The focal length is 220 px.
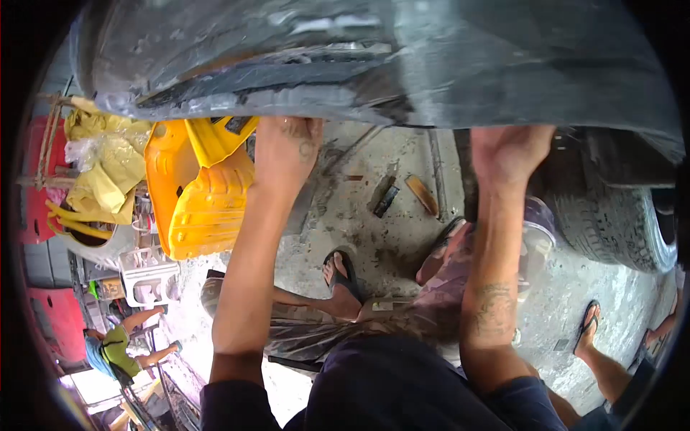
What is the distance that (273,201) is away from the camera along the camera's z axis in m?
0.218

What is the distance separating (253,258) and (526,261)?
33.3 centimetres

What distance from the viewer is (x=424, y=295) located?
37.4cm

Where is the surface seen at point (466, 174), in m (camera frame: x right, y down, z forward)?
(0.139, -0.050, 0.249)

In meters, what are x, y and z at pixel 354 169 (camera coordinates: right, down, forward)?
(-0.005, -0.160, 0.779)

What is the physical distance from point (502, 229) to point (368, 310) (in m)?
0.566

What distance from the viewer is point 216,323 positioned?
0.704ft

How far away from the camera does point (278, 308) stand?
18.13 inches

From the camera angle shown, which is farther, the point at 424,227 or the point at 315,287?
the point at 315,287

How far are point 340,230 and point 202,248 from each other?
47.8 cm

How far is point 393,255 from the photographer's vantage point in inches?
29.11

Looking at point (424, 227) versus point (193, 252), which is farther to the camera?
point (424, 227)

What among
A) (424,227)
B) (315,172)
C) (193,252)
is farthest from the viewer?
(315,172)

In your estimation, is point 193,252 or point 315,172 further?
point 315,172

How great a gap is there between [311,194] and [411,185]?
0.366 metres

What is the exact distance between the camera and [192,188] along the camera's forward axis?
0.994ft

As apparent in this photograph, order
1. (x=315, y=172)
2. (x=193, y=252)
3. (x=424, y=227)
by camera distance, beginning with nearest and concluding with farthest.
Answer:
(x=193, y=252) → (x=424, y=227) → (x=315, y=172)

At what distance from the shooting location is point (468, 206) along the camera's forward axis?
0.246 metres

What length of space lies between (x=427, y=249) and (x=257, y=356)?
61.9cm

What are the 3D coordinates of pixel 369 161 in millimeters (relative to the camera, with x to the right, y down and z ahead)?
(49, -185, 762)

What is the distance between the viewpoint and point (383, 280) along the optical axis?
73.9cm

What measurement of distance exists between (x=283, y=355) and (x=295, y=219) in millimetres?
531

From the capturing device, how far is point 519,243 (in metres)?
0.192
